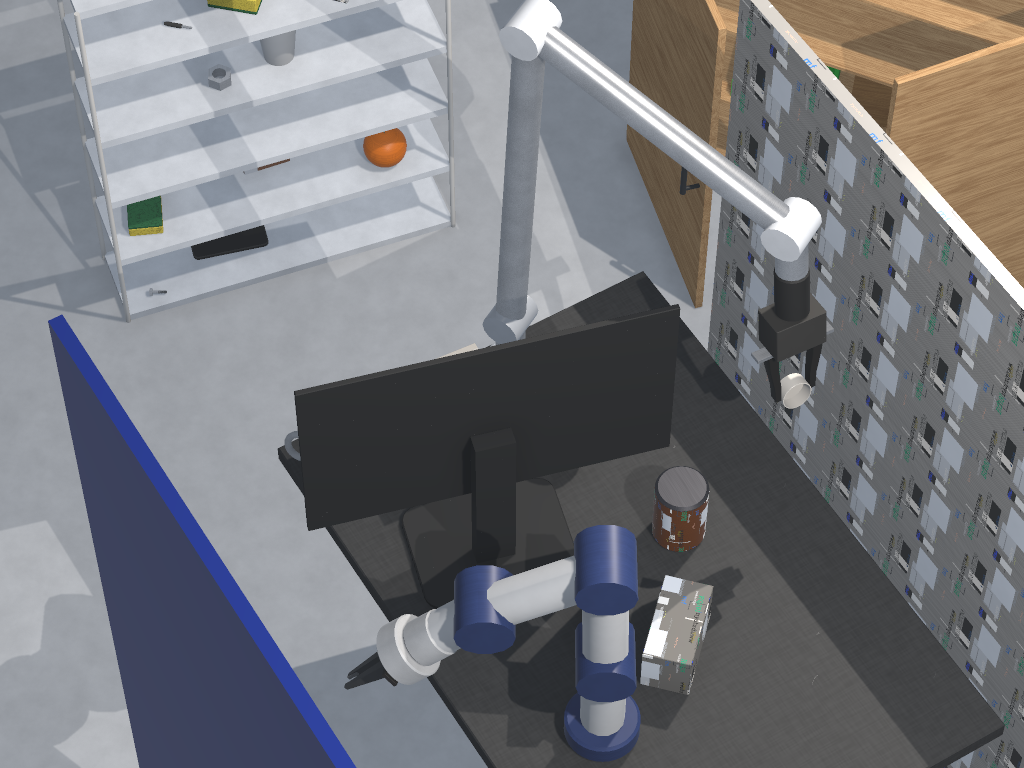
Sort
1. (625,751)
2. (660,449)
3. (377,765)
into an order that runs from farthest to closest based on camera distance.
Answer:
(377,765) → (660,449) → (625,751)

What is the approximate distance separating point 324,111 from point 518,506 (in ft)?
4.603

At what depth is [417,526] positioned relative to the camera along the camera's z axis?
417.5 cm

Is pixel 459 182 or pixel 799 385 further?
pixel 459 182

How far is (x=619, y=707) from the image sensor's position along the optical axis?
3911mm

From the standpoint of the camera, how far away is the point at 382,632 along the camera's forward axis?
12.548 ft

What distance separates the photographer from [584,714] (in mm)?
3937

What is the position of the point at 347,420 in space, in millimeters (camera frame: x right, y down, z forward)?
(-208, 46, 3831)

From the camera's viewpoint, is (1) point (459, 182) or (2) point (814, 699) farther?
(1) point (459, 182)

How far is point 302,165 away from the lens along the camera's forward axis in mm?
5524

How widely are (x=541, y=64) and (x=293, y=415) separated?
1765mm

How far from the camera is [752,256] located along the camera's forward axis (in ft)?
14.548

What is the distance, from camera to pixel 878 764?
3.972 metres

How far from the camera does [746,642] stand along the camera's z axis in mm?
4080

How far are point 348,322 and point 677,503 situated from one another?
1574 millimetres

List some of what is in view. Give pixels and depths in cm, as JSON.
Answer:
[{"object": "monitor", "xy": [487, 441], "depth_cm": 393.1}, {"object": "can", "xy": [680, 508], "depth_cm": 407.6}]

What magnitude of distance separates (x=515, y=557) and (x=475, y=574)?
0.394 m

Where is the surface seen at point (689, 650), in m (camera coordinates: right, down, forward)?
(0.234, 0.351, 3.981)
